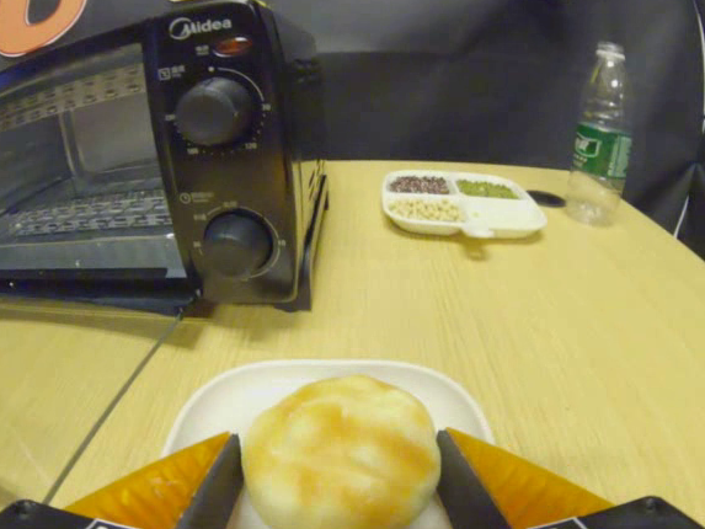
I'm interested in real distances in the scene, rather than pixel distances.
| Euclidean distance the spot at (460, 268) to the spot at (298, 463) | 0.23 meters |
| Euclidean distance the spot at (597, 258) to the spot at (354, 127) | 0.45 meters |
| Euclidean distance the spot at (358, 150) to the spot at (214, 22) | 0.51 meters |
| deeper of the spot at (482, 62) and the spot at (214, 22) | The spot at (482, 62) |
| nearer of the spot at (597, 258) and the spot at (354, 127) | The spot at (597, 258) |
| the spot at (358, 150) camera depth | 0.64 meters |
